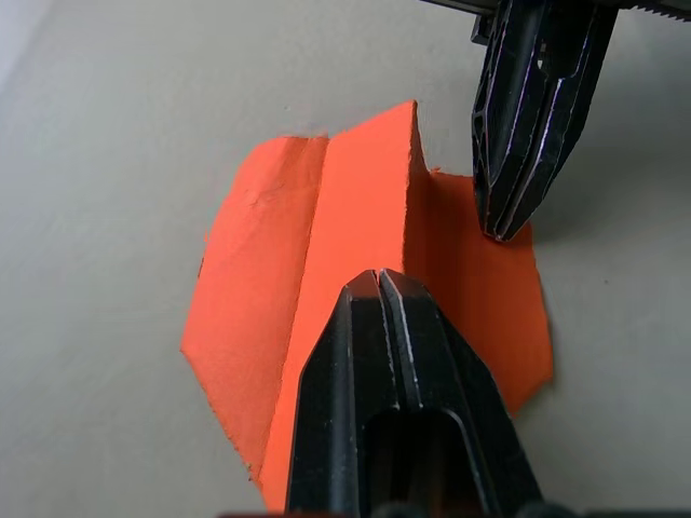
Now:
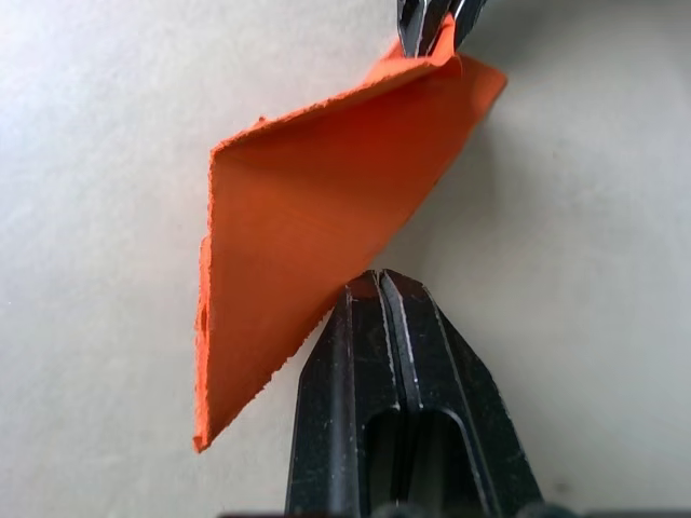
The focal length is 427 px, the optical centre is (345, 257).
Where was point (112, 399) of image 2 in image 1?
out of view
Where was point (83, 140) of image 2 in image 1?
[168, 290]
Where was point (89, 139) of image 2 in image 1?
[173, 289]
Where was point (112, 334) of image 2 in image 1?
[209, 493]
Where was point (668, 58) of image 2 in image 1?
out of view
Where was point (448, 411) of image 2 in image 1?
on the gripper
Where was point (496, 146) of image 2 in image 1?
[549, 283]
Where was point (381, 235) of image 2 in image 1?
hidden
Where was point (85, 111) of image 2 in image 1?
[168, 261]
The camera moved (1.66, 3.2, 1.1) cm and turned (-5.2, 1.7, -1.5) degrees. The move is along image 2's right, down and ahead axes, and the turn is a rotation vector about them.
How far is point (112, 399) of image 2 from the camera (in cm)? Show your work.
In image 1: out of view, so can't triangulate
Depth by eye ≈ 9.8 cm
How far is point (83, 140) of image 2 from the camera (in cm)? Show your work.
In image 1: (168, 290)
Lens distortion: small
Without the rotation = (168, 290) rotated by (5.2, -1.7, 1.5) degrees = (153, 247)
Shift in y = 247 − 140 = 107 px
Pixels from centre = 247 − 257 = -10 px
Depth = (focal length × move down − pixels from centre × move ahead) / shift = (427 × 3.2 − (-10) × 1.1) / 107 = (1366.4 − (-11)) / 107 = 1377.4 / 107 = 12.9 cm
